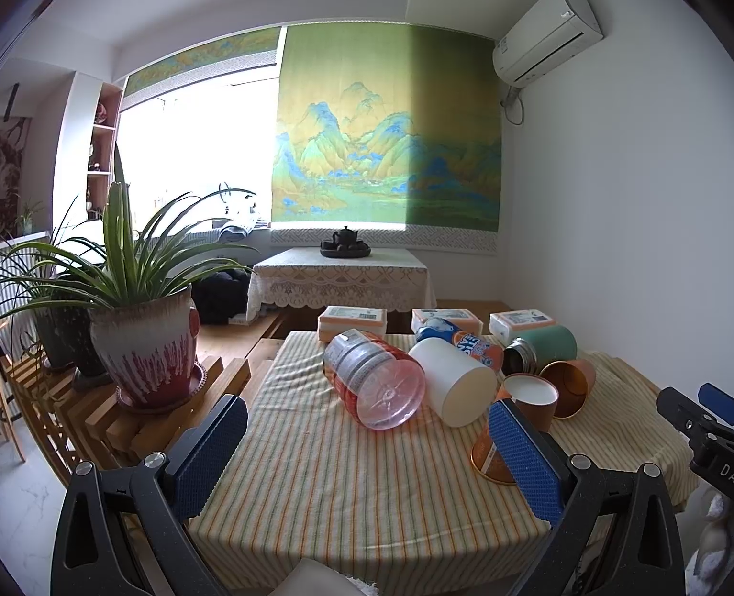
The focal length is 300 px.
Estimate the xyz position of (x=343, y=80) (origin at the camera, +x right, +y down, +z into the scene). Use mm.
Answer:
(-147, -1385, 1488)

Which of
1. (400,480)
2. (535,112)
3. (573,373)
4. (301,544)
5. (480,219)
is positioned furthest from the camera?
(480,219)

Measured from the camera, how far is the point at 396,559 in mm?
142

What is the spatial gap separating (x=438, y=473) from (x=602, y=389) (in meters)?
0.31

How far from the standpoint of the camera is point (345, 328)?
476 mm

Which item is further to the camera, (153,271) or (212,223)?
(212,223)

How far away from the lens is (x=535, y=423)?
0.621ft

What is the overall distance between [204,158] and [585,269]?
2938 mm

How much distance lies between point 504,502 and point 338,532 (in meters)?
0.14

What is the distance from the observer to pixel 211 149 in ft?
7.08

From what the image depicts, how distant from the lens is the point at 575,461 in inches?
2.28

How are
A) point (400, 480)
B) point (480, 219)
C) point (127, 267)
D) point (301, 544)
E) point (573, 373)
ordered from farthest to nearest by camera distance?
point (480, 219) > point (573, 373) > point (127, 267) > point (400, 480) > point (301, 544)

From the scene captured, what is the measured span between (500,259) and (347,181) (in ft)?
3.68

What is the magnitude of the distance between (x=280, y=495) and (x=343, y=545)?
69 mm

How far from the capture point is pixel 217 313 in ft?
4.34

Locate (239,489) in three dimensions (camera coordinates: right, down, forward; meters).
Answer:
(-0.107, 0.159, 0.192)

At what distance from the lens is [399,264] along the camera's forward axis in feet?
3.87

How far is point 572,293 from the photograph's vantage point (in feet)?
3.73

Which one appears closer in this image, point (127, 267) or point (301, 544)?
point (301, 544)

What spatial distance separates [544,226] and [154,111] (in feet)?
11.72

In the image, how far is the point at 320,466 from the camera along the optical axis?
0.758ft

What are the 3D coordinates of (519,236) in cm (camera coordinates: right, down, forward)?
(95.9, -39.6, 165.4)

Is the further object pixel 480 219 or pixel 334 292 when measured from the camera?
pixel 480 219
